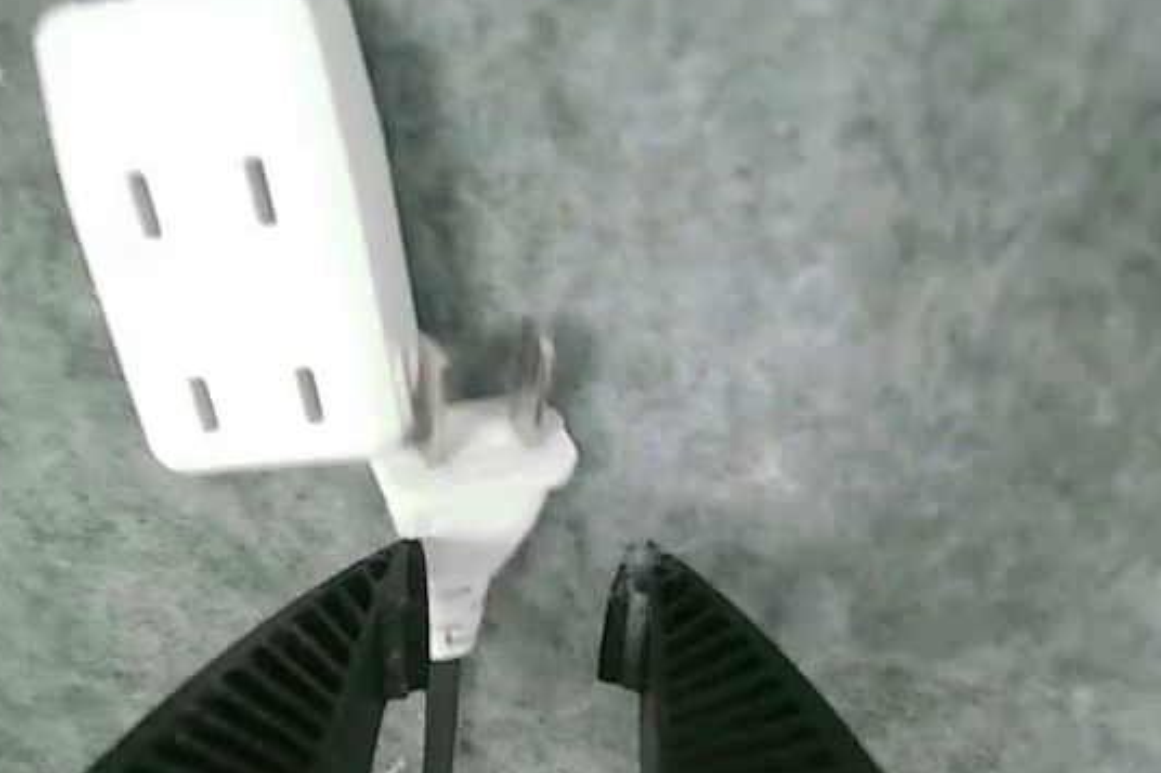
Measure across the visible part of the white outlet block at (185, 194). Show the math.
True span: about 3.2 cm
Opposite edges: (72, 217), (384, 154)
Apparent span = sqrt((384 - 72)^2 + (217 - 154)^2) = 318 px
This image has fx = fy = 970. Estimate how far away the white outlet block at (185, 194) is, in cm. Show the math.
Distance from the camera = focal length * true span / apparent span = 970 * 3.2 / 318 = 9.8 cm
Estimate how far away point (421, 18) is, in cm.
10.6
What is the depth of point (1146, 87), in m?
0.102
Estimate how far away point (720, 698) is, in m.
0.101
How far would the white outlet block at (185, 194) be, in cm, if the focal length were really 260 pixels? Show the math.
Distance from the camera = focal length * true span / apparent span = 260 * 3.2 / 318 = 2.6 cm
